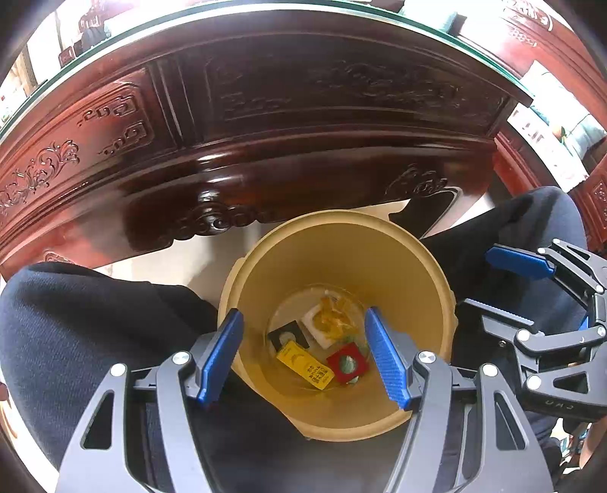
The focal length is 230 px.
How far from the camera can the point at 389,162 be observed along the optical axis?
0.882 ft

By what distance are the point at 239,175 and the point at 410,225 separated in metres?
0.448

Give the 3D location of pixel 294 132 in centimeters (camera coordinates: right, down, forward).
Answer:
(-1.0, -12.0, 21.1)

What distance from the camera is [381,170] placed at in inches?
10.87

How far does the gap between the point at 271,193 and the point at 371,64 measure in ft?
0.584

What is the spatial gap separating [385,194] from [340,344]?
0.297 meters

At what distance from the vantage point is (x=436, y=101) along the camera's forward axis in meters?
0.202

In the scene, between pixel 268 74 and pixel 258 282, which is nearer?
pixel 268 74

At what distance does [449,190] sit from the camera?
1.125ft

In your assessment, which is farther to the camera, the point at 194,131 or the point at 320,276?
the point at 320,276

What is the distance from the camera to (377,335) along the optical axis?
10.3 cm

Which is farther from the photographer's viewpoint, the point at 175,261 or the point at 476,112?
the point at 175,261

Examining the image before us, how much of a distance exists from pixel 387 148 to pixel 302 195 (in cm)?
12.0

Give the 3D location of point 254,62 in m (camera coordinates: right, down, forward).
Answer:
(-0.039, -0.151, 0.136)

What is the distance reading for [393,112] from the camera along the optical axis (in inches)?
8.39

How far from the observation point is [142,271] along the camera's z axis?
50.3 cm

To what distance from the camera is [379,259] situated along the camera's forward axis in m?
0.356

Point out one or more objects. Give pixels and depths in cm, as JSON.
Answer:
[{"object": "tan waste bin", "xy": [409, 273], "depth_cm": 32.0}, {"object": "yellow packet", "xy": [306, 363], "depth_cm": 41.5}, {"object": "amber plastic wrapper", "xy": [334, 321], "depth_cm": 44.2}, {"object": "carved dark wooden table", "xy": [303, 113], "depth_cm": 19.6}, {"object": "red square packet", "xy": [347, 363], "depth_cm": 40.6}]
